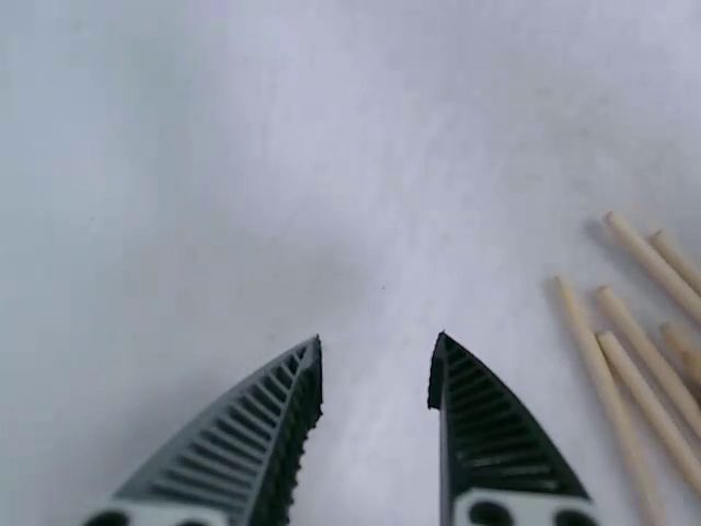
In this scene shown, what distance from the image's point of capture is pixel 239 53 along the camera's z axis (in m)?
0.20

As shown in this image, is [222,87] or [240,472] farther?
[222,87]

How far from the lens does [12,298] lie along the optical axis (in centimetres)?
19.9

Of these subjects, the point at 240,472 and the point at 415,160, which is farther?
the point at 415,160

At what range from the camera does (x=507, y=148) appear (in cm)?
17.3

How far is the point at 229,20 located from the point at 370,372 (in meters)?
0.15

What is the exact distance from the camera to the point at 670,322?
0.514ft

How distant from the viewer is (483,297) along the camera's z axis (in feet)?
0.55

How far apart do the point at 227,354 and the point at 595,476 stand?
0.13 metres

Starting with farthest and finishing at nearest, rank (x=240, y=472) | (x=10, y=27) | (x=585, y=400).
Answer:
(x=10, y=27) > (x=585, y=400) > (x=240, y=472)

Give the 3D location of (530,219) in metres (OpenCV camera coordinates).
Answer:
(0.061, -0.015, 0.168)

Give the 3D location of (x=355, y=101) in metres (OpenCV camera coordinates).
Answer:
(0.002, -0.061, 0.184)

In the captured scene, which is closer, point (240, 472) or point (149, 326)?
point (240, 472)

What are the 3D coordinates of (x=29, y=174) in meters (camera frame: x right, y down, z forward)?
(-0.133, -0.037, 0.205)

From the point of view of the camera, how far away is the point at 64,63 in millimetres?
209

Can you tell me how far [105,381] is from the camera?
0.617 feet

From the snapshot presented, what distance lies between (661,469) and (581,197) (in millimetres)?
89

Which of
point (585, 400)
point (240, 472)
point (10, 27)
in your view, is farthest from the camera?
point (10, 27)

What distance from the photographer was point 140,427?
18.4 cm

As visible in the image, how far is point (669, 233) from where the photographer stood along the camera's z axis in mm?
160

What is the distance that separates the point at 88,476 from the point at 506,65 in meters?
0.21

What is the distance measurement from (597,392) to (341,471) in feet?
0.29

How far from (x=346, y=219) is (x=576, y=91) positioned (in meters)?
0.09
